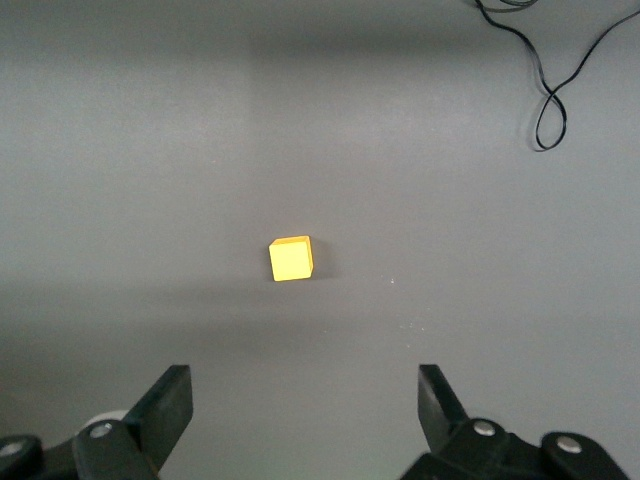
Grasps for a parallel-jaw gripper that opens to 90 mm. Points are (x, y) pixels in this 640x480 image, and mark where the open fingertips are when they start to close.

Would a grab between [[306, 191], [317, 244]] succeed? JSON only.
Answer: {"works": false, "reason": "slips"}

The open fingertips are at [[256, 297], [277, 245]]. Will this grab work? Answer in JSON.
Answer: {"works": false, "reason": "finger_hits_object"}

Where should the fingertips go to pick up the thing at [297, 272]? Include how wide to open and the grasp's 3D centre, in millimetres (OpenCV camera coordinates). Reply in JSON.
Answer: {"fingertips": [[268, 259], [318, 253]], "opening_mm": 71, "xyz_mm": [-42, 21, 546]}

